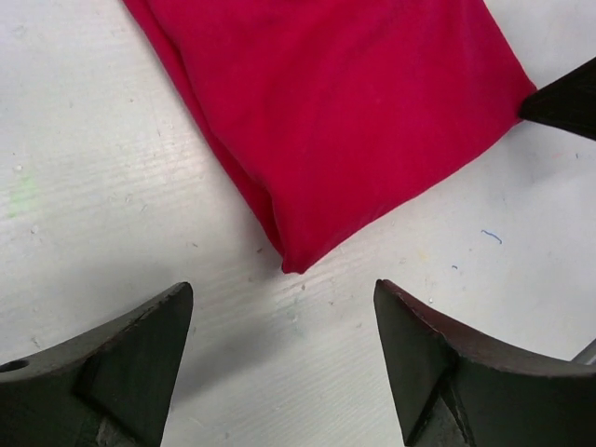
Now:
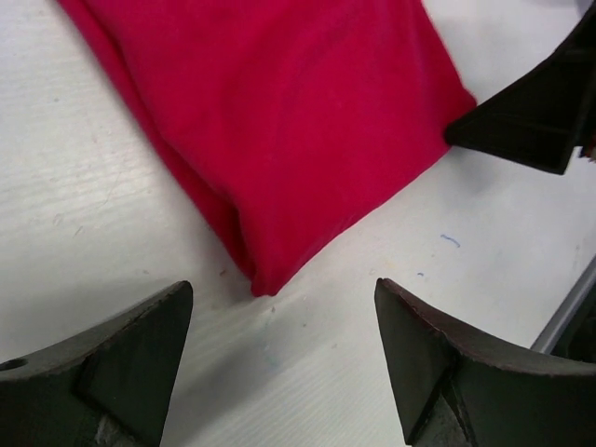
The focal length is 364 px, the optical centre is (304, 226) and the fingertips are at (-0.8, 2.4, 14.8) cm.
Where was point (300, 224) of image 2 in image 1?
[331, 213]
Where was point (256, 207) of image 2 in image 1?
[290, 195]
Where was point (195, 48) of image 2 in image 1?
[244, 54]
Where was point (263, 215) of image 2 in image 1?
[296, 203]
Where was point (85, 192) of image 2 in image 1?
[150, 176]
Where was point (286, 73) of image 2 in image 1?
[325, 72]
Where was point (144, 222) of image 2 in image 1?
[196, 202]
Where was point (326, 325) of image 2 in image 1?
[352, 306]
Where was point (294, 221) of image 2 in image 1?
[326, 209]
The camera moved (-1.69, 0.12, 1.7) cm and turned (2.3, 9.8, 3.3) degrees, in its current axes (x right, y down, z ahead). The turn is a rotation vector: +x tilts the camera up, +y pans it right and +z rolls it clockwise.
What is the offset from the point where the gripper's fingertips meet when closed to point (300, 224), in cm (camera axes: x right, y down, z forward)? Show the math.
In image 1: (331, 213)
Lens distortion: small
With the camera's turn undone = (331, 213) rotated by (-2.3, -9.8, -3.3) degrees = (268, 228)
Parallax in x = 268 - 300 = -32 px
Pixels from centre = 268 - 304 = -36 px
Depth = (focal length × move right - pixels from centre × move ahead) / parallax = (364 × (-1.69) - (-36) × 1.7) / (-32) = (-615.16 - (-61.2)) / (-32) = -553.96 / (-32) = 17.3 cm
Right of the camera = (x - centre x) × depth / focal length = (300 - 304) × 17.3 / 364 = -0.2 cm
Down from the camera = (y - centre y) × depth / focal length = (224 - 226) × 17.3 / 364 = -0.1 cm
Offset = (right, down, depth) - fingertips = (-0.2, -0.1, 17.3) - (-0.8, 2.4, 14.8) = (0.6, -2.5, 2.5) cm
If I closed now, would that point be between the fingertips? no
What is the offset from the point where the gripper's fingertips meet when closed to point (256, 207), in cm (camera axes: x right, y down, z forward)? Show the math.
In image 1: (290, 195)
Lens distortion: small
With the camera's turn undone = (290, 195) rotated by (-2.3, -9.8, -3.3) degrees = (225, 212)
Parallax in x = 225 - 256 = -31 px
Pixels from centre = 225 - 304 = -79 px
Depth = (focal length × move right - pixels from centre × move ahead) / parallax = (364 × (-1.69) - (-79) × 1.7) / (-31) = (-615.16 - (-134.3)) / (-31) = -480.86 / (-31) = 15.5 cm
Right of the camera = (x - centre x) × depth / focal length = (256 - 304) × 15.5 / 364 = -2.0 cm
Down from the camera = (y - centre y) × depth / focal length = (207 - 226) × 15.5 / 364 = -0.8 cm
Offset = (right, down, depth) - fingertips = (-2.0, -0.8, 15.5) - (-0.8, 2.4, 14.8) = (-1.2, -3.2, 0.7) cm
If I closed now, would that point be between the fingertips? no
